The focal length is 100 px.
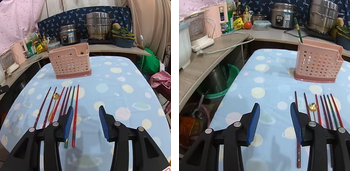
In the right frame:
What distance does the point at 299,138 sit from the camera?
0.068m

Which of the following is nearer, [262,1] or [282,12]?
[282,12]

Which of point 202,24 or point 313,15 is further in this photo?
point 313,15

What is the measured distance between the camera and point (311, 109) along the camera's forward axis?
0.267 m

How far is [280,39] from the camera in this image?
609mm

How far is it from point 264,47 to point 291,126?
617mm

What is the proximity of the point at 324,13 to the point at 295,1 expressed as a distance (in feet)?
1.486

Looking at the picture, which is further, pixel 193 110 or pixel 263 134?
pixel 193 110

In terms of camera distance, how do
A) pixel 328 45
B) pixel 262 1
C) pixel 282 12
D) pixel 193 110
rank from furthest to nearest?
1. pixel 262 1
2. pixel 282 12
3. pixel 193 110
4. pixel 328 45

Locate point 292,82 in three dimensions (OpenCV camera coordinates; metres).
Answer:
(0.103, -0.011, 0.362)

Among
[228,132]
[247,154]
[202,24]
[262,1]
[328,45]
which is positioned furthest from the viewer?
[262,1]

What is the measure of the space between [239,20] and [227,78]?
599mm

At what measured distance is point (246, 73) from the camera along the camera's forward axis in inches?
15.97

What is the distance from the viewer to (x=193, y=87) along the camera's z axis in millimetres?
258

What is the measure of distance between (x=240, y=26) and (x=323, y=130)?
98.3cm

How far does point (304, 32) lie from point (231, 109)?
2.959 ft

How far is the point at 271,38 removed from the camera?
0.626 m

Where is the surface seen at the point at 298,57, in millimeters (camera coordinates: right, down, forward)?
(116, -95, 320)

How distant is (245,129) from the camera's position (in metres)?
0.078

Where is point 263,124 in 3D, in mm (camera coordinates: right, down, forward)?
(-5, 102, 248)

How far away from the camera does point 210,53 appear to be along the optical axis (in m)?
0.404

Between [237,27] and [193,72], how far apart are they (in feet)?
2.266

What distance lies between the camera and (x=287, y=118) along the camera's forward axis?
25.7 centimetres
